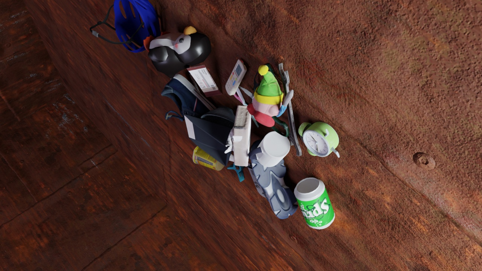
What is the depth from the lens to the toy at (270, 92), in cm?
83.3
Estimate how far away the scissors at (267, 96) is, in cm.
92.4
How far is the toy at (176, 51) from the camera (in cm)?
100.3
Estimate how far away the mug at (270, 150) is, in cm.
99.4
